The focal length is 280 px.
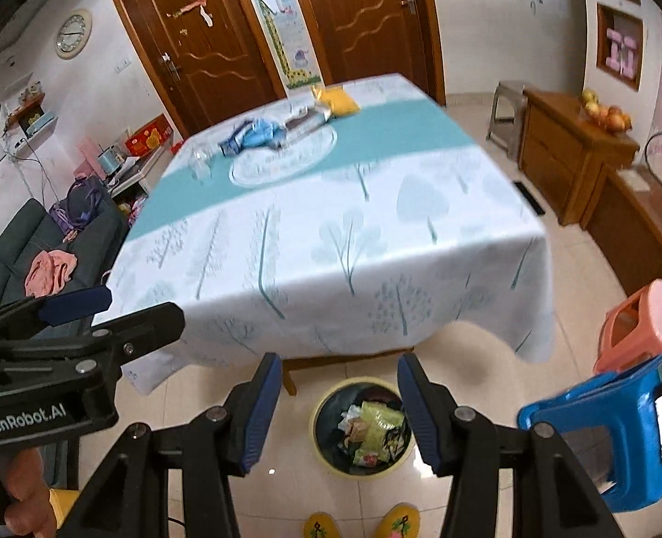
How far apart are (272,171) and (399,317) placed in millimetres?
294

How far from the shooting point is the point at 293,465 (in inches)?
27.75

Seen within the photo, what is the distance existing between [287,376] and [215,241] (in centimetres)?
58.2

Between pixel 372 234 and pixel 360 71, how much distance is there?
215.5 centimetres

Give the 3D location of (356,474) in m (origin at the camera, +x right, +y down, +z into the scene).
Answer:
(0.052, 0.441, 0.493)

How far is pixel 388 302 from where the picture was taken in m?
0.303

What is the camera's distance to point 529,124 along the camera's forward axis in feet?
3.209

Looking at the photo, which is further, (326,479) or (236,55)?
(236,55)

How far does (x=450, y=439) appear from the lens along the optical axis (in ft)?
0.218

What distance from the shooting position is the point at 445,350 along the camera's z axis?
31.99 inches

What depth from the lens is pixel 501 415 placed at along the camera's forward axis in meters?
0.638

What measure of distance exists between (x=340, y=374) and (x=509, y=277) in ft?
2.226

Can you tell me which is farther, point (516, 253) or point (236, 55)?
point (236, 55)

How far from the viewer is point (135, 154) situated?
1686 mm

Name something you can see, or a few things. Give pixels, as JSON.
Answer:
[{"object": "blue plastic stool", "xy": [616, 429]}, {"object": "dark sofa", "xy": [20, 254]}, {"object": "pink stool", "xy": [648, 318]}]

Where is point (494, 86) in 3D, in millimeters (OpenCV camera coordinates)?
(1341, -1556, 1705)

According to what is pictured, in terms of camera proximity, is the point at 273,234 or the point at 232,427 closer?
the point at 232,427

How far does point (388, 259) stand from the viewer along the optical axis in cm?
26.5
